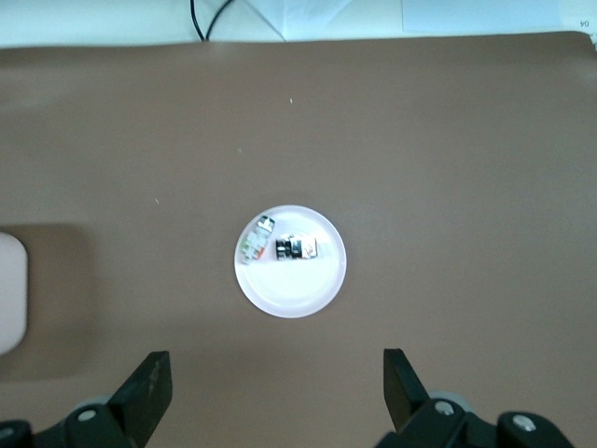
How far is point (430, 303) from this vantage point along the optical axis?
0.610 metres

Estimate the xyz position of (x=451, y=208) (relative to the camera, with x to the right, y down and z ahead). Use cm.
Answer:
(26.4, -2.9, 62.8)

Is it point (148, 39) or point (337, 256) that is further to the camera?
point (148, 39)

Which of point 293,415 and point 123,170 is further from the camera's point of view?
point 123,170

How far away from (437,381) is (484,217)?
29.1 cm

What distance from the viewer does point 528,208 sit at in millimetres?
630

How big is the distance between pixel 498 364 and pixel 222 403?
465 mm

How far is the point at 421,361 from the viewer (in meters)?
0.600

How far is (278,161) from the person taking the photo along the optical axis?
0.633 metres

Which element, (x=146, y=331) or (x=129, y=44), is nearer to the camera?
(x=146, y=331)

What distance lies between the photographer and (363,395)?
1.945ft

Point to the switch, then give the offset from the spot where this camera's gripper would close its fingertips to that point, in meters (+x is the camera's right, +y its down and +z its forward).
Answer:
(294,248), offset (0.000, -0.020, 0.449)

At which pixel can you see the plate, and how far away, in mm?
(288, 295), 607 mm

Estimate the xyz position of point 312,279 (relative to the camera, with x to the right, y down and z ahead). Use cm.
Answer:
(1.9, 9.1, 61.0)

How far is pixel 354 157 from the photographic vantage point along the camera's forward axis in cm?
63.6

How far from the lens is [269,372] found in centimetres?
59.5

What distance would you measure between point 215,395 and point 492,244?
0.534m

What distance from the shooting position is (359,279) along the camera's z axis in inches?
24.16

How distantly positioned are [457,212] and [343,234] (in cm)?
20.4
